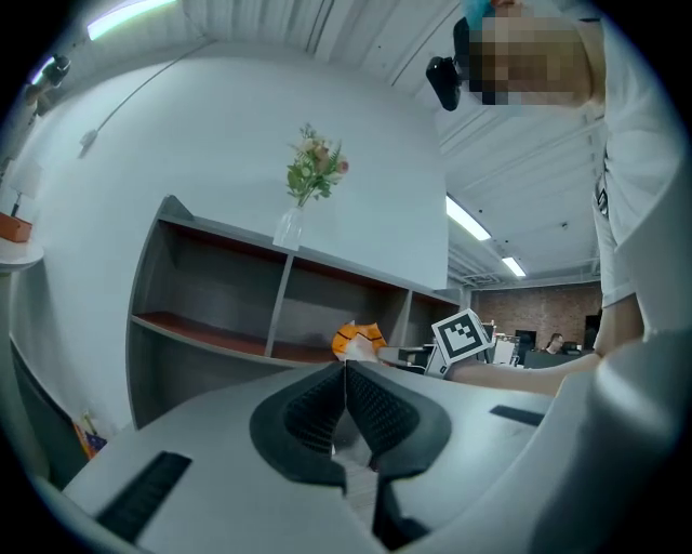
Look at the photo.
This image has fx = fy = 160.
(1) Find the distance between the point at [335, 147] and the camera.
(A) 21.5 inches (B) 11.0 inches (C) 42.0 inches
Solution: A
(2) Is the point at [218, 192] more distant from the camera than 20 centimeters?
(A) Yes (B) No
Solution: A
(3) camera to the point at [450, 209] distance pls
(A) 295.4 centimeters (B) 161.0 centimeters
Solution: B
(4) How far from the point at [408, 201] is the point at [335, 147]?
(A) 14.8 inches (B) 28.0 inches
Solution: A
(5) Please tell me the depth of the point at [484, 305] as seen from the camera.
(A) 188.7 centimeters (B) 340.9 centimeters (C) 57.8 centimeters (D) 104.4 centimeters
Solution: B
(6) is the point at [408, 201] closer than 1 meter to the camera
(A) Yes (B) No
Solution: A
